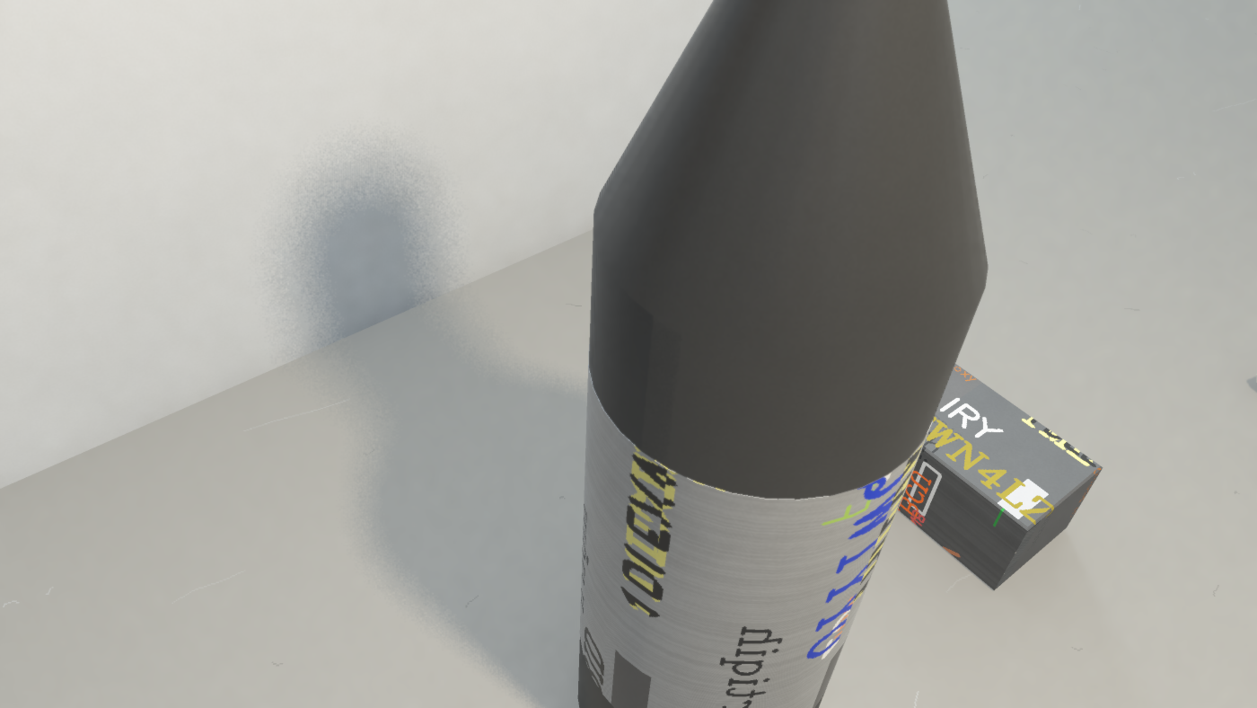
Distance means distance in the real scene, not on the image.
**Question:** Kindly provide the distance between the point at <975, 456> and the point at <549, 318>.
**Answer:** Approx. 19.5 cm.

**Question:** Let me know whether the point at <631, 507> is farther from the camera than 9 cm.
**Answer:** Yes.

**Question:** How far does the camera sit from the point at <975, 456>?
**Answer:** Approx. 34.7 cm.

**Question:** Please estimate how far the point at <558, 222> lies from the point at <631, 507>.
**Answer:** Approx. 28.7 cm.

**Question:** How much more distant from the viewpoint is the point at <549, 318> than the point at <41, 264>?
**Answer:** Approx. 12.2 cm.

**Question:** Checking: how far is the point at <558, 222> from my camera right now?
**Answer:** Approx. 47.5 cm.

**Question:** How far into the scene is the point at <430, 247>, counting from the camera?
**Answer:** Approx. 43.1 cm.

